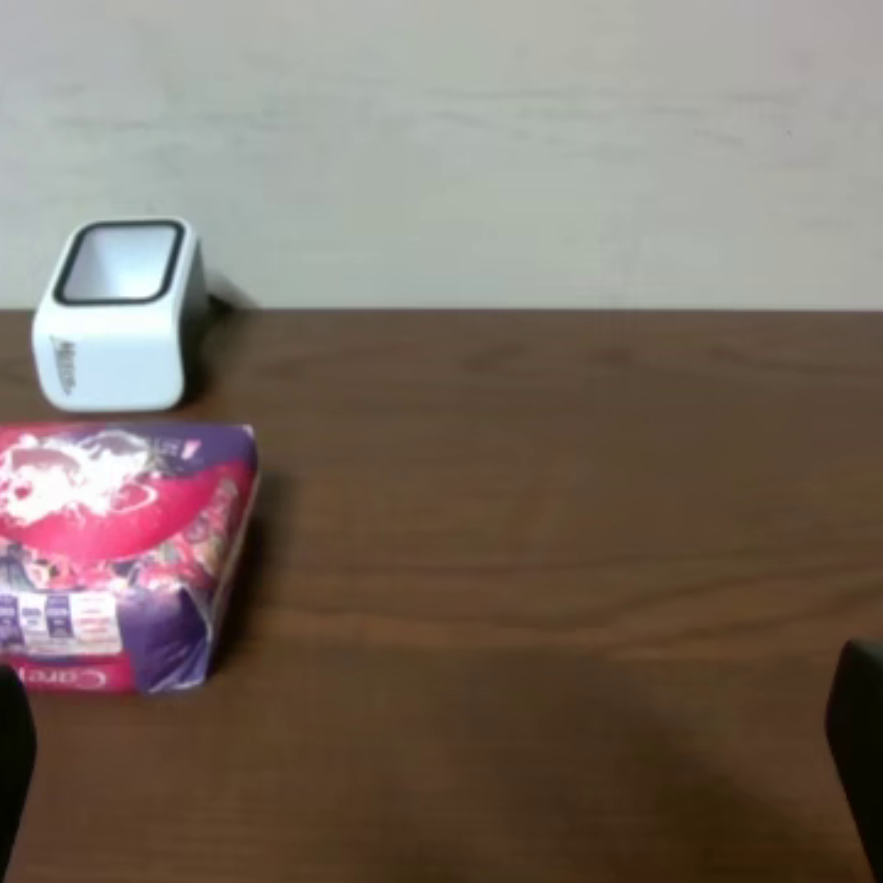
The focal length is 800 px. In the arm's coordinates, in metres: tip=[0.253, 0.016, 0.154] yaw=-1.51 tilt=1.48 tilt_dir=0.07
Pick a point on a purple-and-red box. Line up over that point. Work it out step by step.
Purple-and-red box: pixel (57, 575)
Spot straight below the gripper: below the picture
Gap right in the picture ≈ -0.131 m
Gap up in the picture ≈ 0.153 m
Picture right, in the arm's axes = (cos(yaw), sin(yaw)) = (cos(-1.51), sin(-1.51)) = (0.061, -0.998)
Picture up, in the arm's axes = (-sin(yaw), cos(yaw)) = (0.998, 0.061)
Move = gap right * picture right + gap up * picture up = -0.131 * (0.061, -0.998) + 0.153 * (0.998, 0.061) = (0.145, 0.140) m
Target = tip + move = (0.253, 0.016) + (0.145, 0.140) = (0.398, 0.156) m
Length of the move = sqrt(0.145^2 + 0.140^2) = 0.202 m
Lined up to begin with (within 0.02 m)? 0.202 >= 0.02, so no
